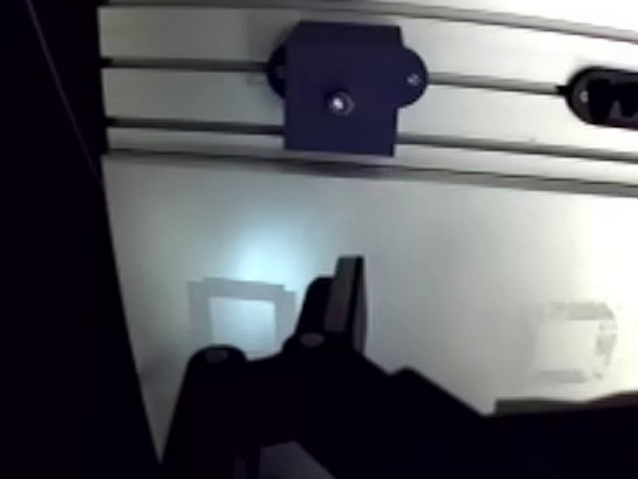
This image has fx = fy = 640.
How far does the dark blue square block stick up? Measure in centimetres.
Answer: 7.1 cm
